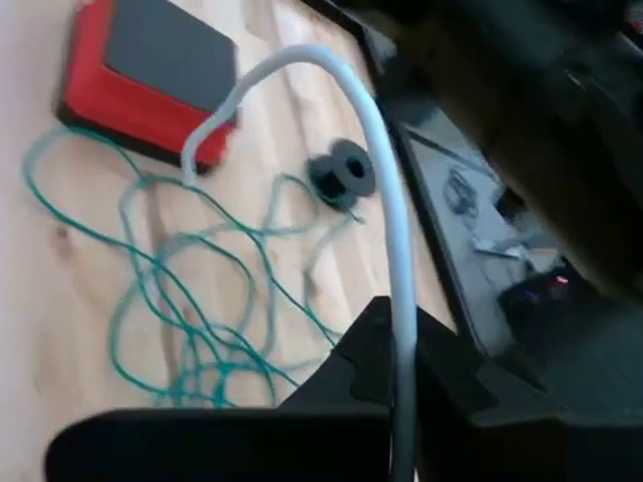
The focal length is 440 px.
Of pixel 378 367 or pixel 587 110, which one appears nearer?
pixel 378 367

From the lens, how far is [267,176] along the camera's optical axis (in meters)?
0.398

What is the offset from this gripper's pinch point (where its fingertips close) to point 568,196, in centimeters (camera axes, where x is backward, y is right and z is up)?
(-0.9, 5.1, 3.2)

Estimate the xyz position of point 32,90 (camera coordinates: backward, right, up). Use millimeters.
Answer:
(-282, -179, 94)

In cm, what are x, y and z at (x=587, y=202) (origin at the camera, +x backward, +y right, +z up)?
(-11.2, 7.3, 1.0)

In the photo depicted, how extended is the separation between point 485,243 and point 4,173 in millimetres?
2747

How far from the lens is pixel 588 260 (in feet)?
0.383

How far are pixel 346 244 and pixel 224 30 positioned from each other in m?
0.250

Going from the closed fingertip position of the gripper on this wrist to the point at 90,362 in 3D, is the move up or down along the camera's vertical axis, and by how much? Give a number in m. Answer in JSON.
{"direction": "down", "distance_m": 0.046}

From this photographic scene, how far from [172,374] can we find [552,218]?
229 millimetres

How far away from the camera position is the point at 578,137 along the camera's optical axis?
0.112m

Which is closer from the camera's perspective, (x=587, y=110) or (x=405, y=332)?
(x=405, y=332)

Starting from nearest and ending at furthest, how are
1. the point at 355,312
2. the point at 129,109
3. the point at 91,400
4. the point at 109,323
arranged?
the point at 91,400 → the point at 109,323 → the point at 129,109 → the point at 355,312

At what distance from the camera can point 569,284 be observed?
2.243 meters

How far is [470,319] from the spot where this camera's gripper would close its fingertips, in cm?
44.7

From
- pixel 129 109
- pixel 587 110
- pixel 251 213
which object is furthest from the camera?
pixel 251 213

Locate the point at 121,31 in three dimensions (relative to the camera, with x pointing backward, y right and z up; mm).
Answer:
(-279, -124, 131)

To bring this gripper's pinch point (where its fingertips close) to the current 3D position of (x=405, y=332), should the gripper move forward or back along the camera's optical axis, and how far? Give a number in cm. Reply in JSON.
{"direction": "back", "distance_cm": 2.4}

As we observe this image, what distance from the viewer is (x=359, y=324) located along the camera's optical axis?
0.088m

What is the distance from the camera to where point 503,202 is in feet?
0.496

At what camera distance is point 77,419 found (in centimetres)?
22.4

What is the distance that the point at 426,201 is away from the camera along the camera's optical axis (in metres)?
0.565

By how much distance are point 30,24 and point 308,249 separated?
254 mm

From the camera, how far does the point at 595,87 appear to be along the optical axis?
107 mm

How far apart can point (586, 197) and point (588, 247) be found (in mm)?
14

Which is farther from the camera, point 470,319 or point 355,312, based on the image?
point 470,319

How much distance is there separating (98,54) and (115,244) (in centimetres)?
11.4
